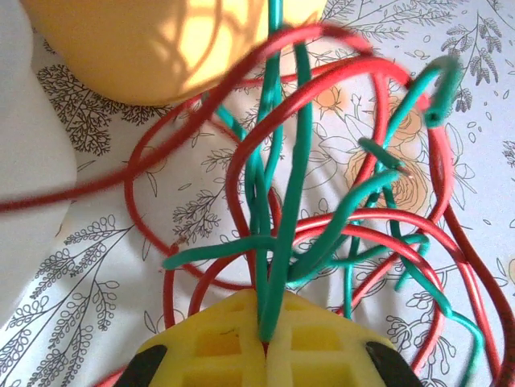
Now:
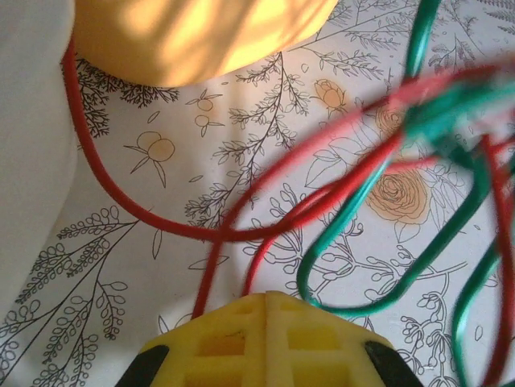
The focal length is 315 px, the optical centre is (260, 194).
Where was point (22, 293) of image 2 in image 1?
[34, 290]
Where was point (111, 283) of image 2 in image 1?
[106, 282]
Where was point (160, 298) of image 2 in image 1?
[147, 295]
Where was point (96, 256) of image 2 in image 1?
[95, 259]
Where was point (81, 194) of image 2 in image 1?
[85, 206]
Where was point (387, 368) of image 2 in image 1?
on the gripper
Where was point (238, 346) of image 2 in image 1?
on the gripper
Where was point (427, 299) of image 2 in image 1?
[419, 299]
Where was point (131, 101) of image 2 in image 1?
[130, 121]
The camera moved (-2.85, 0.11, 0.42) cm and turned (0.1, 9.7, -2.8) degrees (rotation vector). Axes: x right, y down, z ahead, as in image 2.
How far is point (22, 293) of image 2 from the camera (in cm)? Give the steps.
Same point in image 1: (34, 290)
Lens distortion: small
Without the rotation = (34, 290) rotated by (-0.1, -9.7, 2.8) degrees = (-65, 291)
Parallax in x = -65 - 22 = -87 px
Pixels from centre = -65 - 260 = -325 px
Depth = (focal length * move right - pixels from centre * move ahead) / parallax = (315 * (-2.85) - (-325) * 0.42) / (-87) = (-897.75 - (-136.5)) / (-87) = -761.25 / (-87) = 8.8 cm
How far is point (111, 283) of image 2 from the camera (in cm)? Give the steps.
Same point in image 1: (106, 282)
Lens distortion: small
Without the rotation = (106, 282) rotated by (-0.1, -9.7, 2.8) degrees = (28, 282)
Parallax in x = 28 - 111 = -83 px
Pixels from centre = 28 - 260 = -232 px
Depth = (focal length * move right - pixels from centre * move ahead) / parallax = (315 * (-2.85) - (-232) * 0.42) / (-83) = (-897.75 - (-97.44)) / (-83) = -800.31 / (-83) = 9.6 cm
